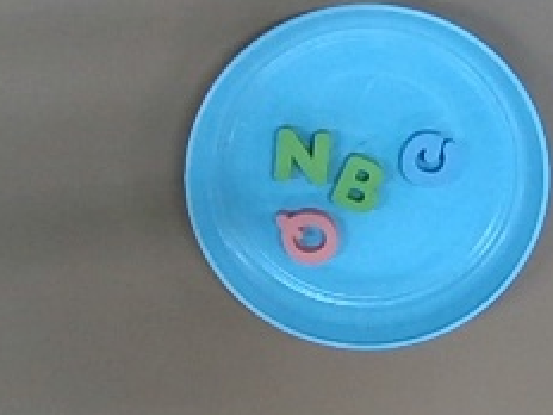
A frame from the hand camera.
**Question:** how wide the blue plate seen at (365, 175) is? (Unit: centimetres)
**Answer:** roughly 19.7 cm

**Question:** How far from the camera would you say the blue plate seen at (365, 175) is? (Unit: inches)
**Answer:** 20.5 in, roughly.

